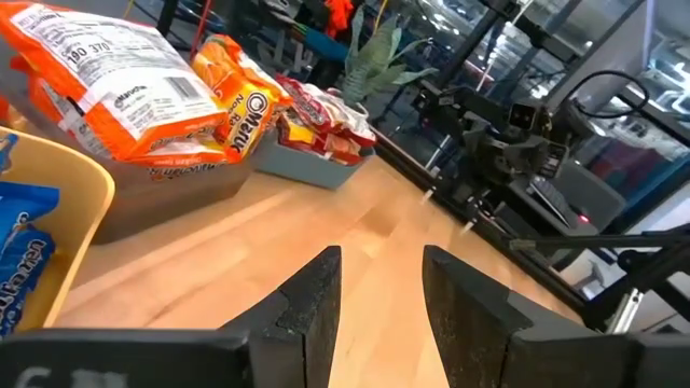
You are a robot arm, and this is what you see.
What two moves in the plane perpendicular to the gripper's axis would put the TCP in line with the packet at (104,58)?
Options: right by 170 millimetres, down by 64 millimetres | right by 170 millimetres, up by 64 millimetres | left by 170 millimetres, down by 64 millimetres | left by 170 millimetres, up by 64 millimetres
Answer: left by 170 millimetres, up by 64 millimetres
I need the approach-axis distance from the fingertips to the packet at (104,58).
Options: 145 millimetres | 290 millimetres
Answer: 145 millimetres
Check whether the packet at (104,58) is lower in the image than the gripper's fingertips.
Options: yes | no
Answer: no
